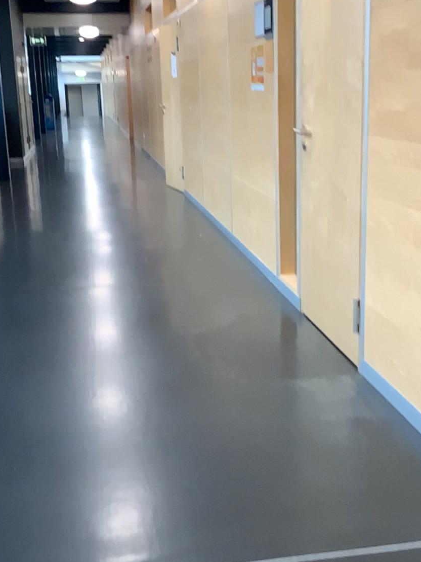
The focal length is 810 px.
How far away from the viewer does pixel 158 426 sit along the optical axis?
10.5 ft

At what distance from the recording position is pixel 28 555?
2.32 meters

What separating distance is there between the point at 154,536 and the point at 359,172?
1.88 metres

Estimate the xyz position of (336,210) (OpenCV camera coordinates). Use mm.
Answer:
(613, -345, 3913)

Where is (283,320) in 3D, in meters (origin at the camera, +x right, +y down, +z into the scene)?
(0.42, 0.23, 4.63)

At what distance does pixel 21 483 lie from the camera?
274cm

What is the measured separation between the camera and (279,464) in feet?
9.32

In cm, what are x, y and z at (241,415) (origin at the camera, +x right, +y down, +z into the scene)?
(13, 55, 328)

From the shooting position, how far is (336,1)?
3.79 meters

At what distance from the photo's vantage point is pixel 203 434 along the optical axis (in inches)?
122

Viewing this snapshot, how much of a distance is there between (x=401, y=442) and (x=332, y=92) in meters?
1.77

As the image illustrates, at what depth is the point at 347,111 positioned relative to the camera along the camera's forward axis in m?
3.62

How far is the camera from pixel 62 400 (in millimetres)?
3482

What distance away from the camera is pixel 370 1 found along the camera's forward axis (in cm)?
332
